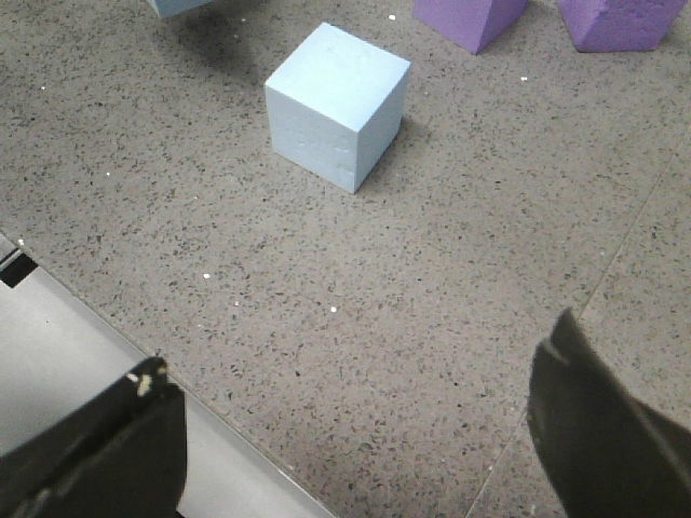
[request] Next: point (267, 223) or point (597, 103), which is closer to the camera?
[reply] point (267, 223)
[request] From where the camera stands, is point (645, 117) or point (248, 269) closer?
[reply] point (248, 269)
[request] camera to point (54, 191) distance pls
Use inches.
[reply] approximately 12.5in
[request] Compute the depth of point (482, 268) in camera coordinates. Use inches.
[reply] approximately 12.0in
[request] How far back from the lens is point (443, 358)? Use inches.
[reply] approximately 11.0in
